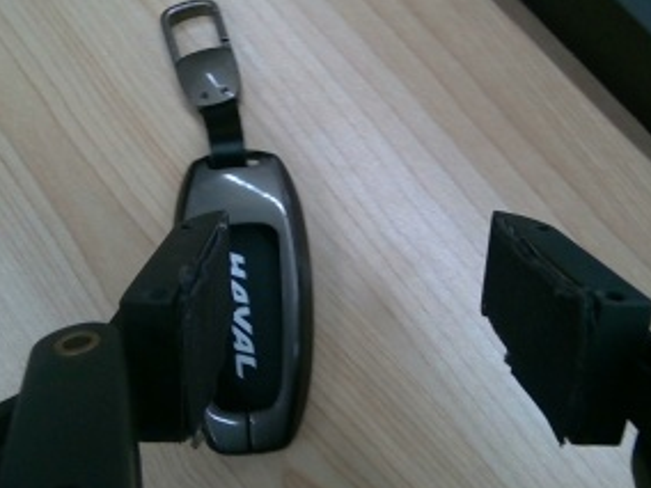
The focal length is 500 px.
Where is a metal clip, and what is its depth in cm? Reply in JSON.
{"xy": [207, 67], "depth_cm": 16.8}
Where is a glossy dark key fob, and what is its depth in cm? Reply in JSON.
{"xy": [253, 413], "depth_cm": 14.3}
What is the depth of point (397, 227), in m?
0.166
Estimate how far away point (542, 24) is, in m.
0.180
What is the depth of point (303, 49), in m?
0.177
